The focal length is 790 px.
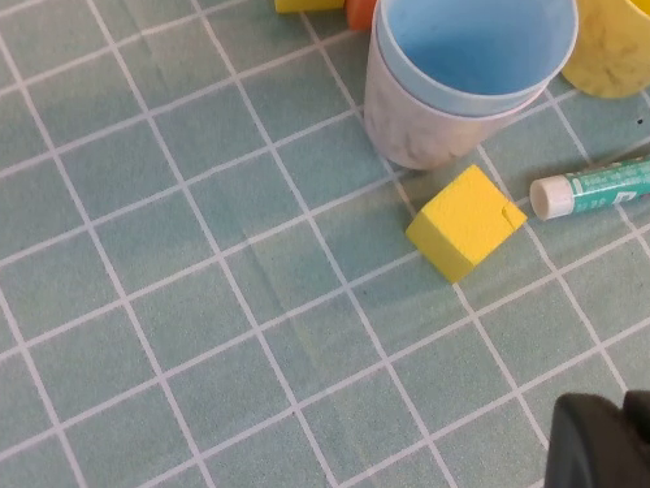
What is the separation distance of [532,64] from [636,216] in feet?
0.39

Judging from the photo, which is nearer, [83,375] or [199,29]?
[83,375]

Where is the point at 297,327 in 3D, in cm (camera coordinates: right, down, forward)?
(-1.3, 3.8, 36.2)

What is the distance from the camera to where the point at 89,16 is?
0.40m

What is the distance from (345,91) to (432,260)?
0.10m

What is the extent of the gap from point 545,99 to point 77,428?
27.8 centimetres

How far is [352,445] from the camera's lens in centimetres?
34.9

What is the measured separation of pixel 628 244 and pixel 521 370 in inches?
3.38

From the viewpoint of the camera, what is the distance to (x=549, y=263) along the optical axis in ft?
1.26

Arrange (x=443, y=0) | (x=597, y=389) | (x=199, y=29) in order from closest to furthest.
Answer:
(x=443, y=0)
(x=597, y=389)
(x=199, y=29)

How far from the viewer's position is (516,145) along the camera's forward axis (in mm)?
402

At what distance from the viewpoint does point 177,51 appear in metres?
0.40

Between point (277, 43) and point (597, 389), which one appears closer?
point (597, 389)

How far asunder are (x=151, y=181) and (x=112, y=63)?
66mm

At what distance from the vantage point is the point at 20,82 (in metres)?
0.38

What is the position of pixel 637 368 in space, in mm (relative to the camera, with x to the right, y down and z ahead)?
(147, 59, 375)

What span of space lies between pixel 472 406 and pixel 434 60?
16.3 centimetres

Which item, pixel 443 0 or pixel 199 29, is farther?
pixel 199 29

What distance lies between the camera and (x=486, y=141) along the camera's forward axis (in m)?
0.40

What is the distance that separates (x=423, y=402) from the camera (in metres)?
0.36

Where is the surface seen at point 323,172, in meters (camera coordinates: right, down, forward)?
(-0.001, -0.035, 0.386)

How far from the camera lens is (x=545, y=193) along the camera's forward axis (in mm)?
375

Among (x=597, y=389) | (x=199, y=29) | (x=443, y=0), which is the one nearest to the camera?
(x=443, y=0)
